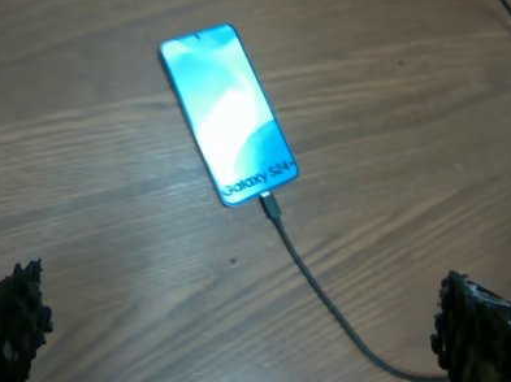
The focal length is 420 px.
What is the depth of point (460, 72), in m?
0.467
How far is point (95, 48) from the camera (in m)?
0.367
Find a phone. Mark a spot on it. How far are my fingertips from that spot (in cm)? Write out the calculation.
Where the fingertips would meet: pixel (241, 298), depth ~ 9.5 cm
Phone: pixel (225, 107), depth ~ 37.9 cm
Ahead = object depth - fingertip depth = 37.9 - 9.5 = 28.4 cm
Right of the fingertips ~ -1.7 cm
Down from the fingertips ~ -7.1 cm
Straight-line distance = sqrt(ahead**2 + right**2 + down**2) = sqrt(28.4**2 + (-1.7)**2 + (-7.1)**2) = 29.3 cm
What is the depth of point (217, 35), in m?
0.390
